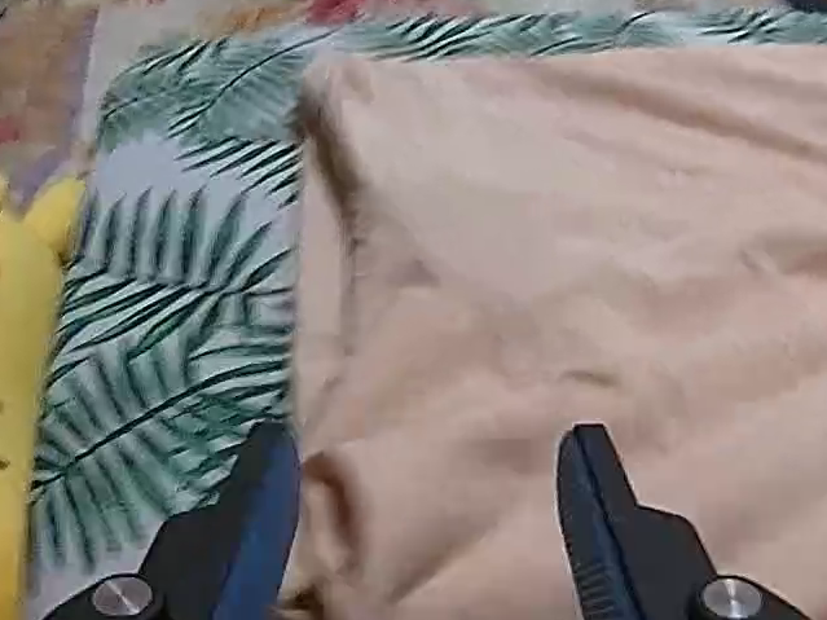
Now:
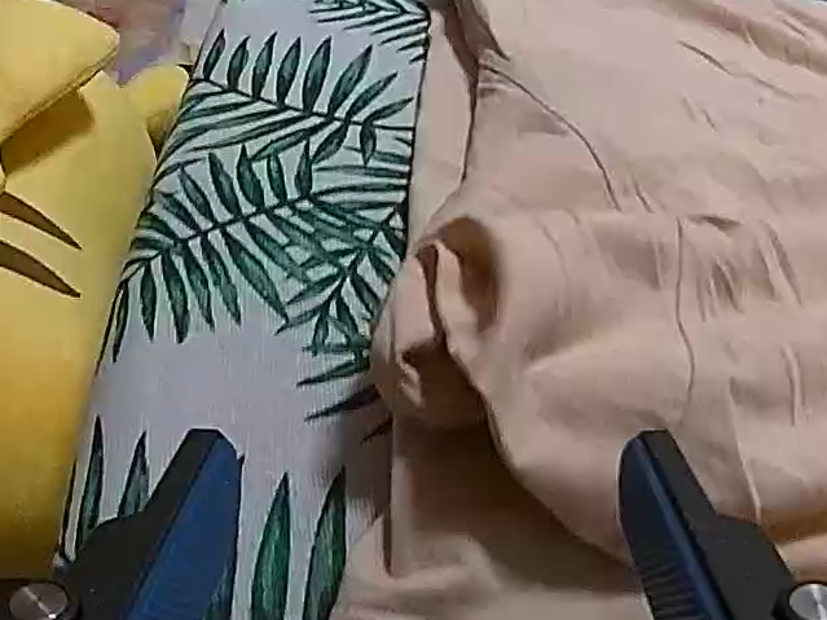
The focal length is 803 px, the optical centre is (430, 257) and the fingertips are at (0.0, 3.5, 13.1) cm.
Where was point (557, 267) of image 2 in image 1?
[417, 491]
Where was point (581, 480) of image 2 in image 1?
out of view
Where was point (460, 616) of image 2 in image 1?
out of view
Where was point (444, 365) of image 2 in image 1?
[323, 601]
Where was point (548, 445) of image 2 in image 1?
out of view
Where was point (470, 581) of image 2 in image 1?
out of view
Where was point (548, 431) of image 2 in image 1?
out of view
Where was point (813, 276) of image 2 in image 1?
[713, 406]
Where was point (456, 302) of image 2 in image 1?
[324, 543]
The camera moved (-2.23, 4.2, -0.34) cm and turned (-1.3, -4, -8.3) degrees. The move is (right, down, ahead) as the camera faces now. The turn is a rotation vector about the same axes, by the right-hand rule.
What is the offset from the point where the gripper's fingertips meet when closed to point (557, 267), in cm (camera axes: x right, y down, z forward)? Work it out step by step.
In image 1: (417, 491)
Lens distortion: small
Corrected for the turn = (417, 491) rotated by (1.3, 4, 8.3) degrees = (441, 471)
Shift in y = 471 - 267 = 204 px
Pixels from centre = 471 - 257 = 214 px
Depth = (focal length * move down - pixels from centre * move ahead) / shift = (803 * 4.2 - 214 * (-0.34)) / 204 = (3372.6 - (-72.76)) / 204 = 3445.36 / 204 = 16.9 cm
Right of the camera = (x - centre x) * depth / focal length = (557 - 430) * 16.9 / 803 = 2.7 cm
Down from the camera = (y - centre y) * depth / focal length = (267 - 257) * 16.9 / 803 = 0.2 cm
From the fingertips = (right, down, depth) - fingertips = (2.7, 0.2, 16.9) - (0.0, 3.5, 13.1) = (2.7, -3.3, 3.8) cm
Between the fingers? no
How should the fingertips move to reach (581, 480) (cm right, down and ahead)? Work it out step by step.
In image 1: out of view, so can't triangulate
Depth ~ 14.5 cm
Right of the camera ~ 2.8 cm
Down from the camera ~ 4.2 cm
From the fingertips = (right, down, depth) - fingertips = (2.8, 4.2, 14.5) - (0.0, 3.5, 13.1) = (2.8, 0.7, 1.4) cm
Between the fingers? maybe
